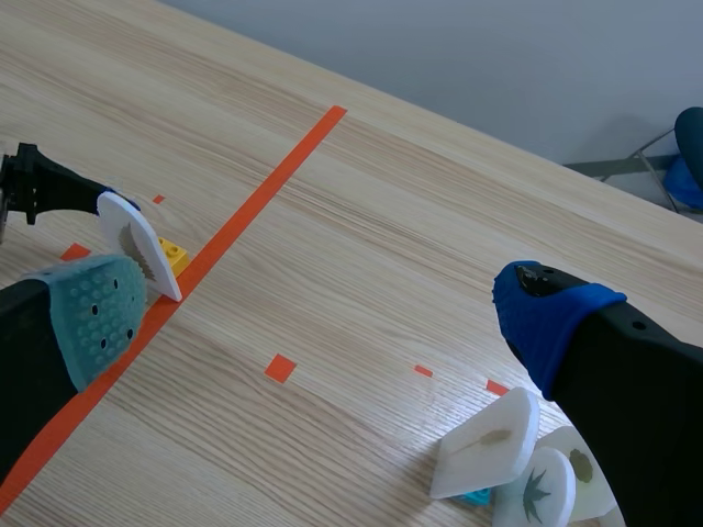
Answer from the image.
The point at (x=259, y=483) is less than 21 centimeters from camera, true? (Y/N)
N.

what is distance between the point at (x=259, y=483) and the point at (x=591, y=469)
22.2 centimeters.

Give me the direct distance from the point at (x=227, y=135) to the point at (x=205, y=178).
6.9 centimeters.

